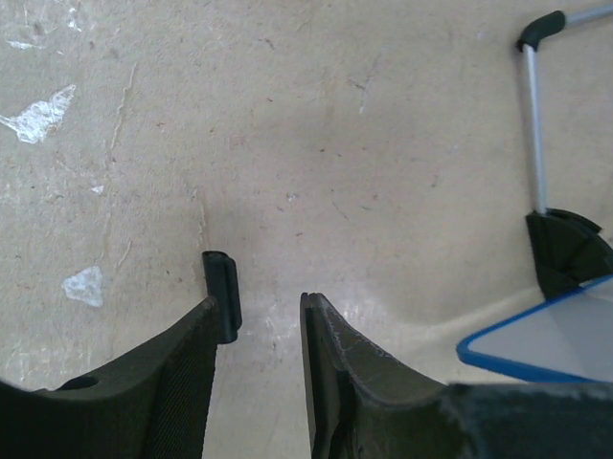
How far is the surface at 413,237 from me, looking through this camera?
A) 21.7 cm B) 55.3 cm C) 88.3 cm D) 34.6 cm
A
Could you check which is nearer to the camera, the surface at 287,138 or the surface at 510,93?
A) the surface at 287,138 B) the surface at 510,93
A
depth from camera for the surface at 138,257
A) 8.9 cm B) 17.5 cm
B
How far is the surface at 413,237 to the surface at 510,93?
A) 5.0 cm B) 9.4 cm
B
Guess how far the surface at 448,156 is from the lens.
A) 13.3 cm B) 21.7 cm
B
